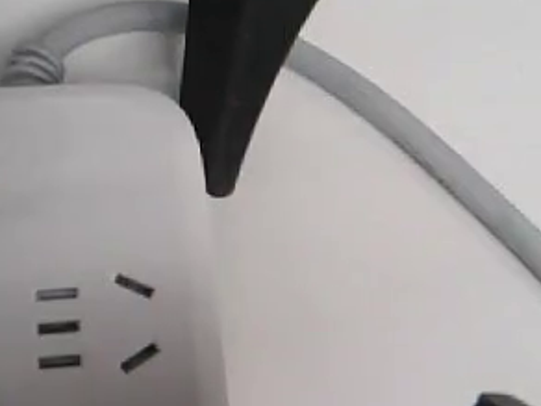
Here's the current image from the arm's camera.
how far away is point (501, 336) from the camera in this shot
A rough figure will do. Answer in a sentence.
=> The depth of point (501, 336) is 20 centimeters.
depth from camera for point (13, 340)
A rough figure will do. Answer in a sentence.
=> The depth at point (13, 340) is 16 centimeters.
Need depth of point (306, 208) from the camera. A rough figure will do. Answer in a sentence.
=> In camera coordinates, point (306, 208) has a depth of 21 centimeters.
